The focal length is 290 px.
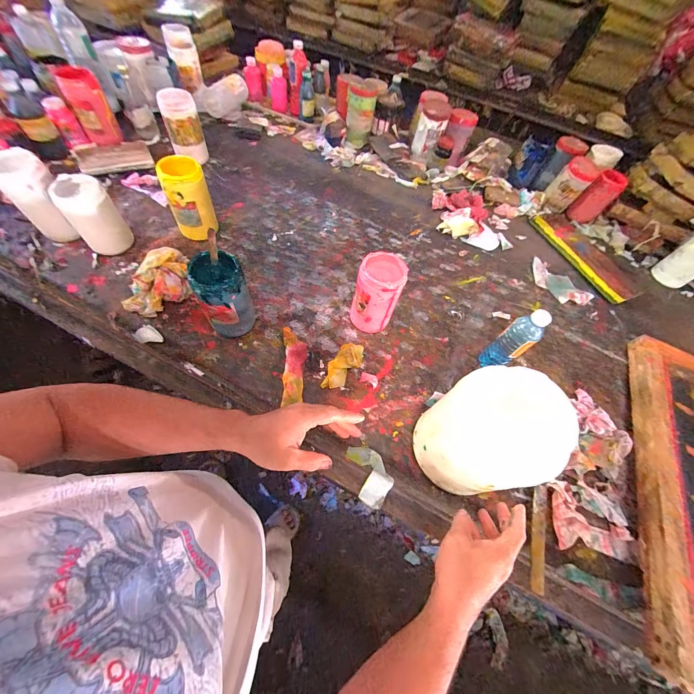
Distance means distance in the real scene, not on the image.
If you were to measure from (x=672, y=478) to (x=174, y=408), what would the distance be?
0.833 m

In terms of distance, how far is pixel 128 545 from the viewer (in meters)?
0.266

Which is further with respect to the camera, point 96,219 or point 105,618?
point 96,219

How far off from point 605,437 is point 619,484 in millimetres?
89

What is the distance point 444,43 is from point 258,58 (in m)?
0.906

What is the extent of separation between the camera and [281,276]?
2.416 feet

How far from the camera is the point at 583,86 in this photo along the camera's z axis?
49.24 inches

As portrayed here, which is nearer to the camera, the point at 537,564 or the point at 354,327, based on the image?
the point at 537,564

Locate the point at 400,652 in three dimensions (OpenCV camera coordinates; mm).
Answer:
(60, 345, 330)

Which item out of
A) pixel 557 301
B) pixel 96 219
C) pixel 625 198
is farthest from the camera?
pixel 625 198

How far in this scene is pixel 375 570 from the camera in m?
1.217

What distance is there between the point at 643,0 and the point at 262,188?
4.849ft

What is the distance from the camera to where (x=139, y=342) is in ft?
1.967

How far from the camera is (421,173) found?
101.9 centimetres

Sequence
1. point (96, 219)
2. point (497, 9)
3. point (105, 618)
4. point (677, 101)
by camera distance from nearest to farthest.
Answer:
point (105, 618)
point (96, 219)
point (677, 101)
point (497, 9)

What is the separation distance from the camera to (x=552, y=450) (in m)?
0.369

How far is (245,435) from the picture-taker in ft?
1.278

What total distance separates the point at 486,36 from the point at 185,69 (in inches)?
45.04

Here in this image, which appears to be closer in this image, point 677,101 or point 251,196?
point 251,196

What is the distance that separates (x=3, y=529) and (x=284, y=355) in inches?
17.83

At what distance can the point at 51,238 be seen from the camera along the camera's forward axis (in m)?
0.697

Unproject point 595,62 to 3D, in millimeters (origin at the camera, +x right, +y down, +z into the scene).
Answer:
(1005, -1150, 1182)

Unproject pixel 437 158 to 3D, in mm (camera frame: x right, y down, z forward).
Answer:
(313, -648, 1006)
